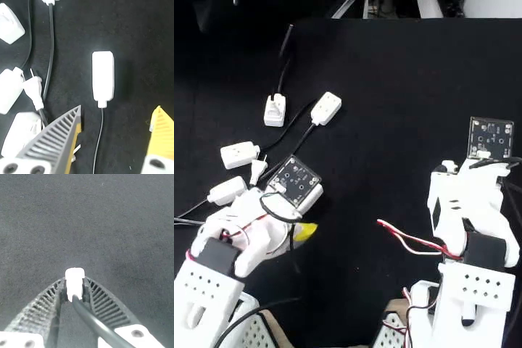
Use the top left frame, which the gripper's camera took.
Prompt: Estimate the true distance between the white rectangular socket at column 102, row 76 and point column 143, row 158.
Response: 94 millimetres.

Prompt: Distance of the white rectangular socket at column 102, row 76 from the lens?
Response: 167 millimetres.

Prompt: Now determine: point column 115, row 162 or point column 74, row 56, which is farther from the camera?
Response: Point column 74, row 56.

Prompt: Based on this photo, what's the distance between point column 72, row 111 and point column 115, row 162?
Response: 94 millimetres.

Prompt: Are the camera and point column 73, row 8 separated by more than 100 millimetres? Write 1 for yes and 0 for no.
Response: 1

Prompt: For point column 72, row 111 and point column 143, row 158, whose distance to the camera is larger?
Response: Point column 143, row 158.

Prompt: i need the depth for point column 57, row 109
Response: 202 millimetres.

Prompt: Depth estimate for point column 46, row 69, please.
Response: 215 millimetres.

